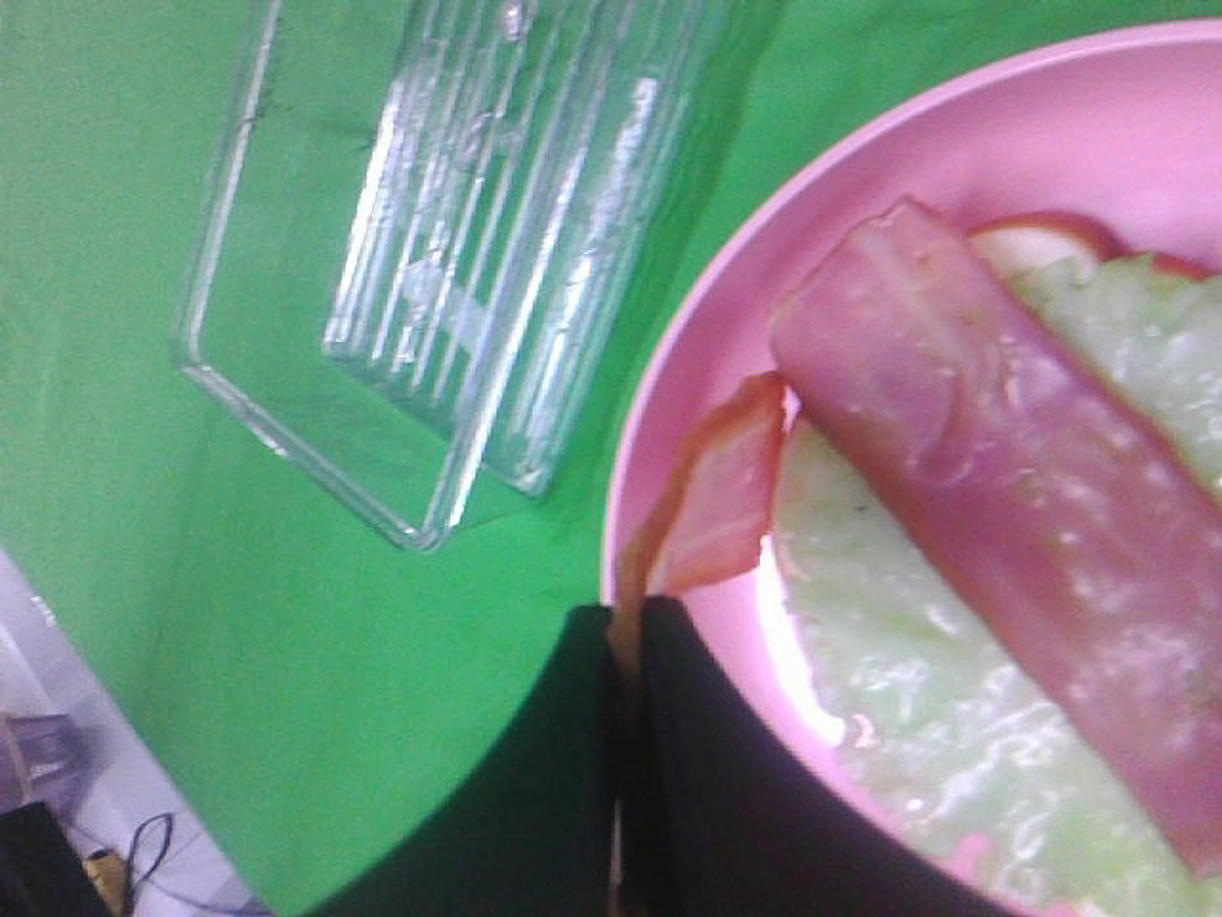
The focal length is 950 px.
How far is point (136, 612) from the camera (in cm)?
42.4
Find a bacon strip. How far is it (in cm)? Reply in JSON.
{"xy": [1054, 507], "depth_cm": 16.7}
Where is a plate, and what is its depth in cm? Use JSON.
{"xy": [1100, 125], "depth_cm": 17.6}
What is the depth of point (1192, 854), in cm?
15.9
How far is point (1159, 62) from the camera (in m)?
0.16
